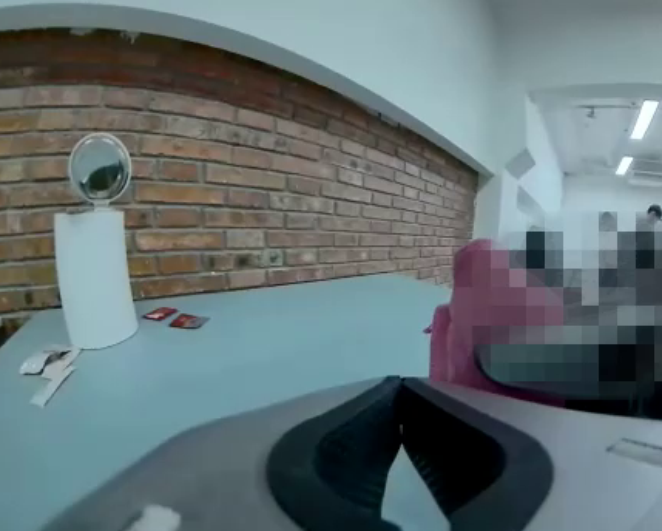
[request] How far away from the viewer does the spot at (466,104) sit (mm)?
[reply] 972
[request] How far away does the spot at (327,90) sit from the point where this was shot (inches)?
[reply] 28.2
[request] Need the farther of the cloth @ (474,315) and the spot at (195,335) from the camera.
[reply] spot at (195,335)
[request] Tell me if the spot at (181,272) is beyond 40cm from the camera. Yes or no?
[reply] Yes.
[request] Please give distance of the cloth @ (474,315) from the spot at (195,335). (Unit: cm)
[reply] 45.8
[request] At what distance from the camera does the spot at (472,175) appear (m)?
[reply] 1.326
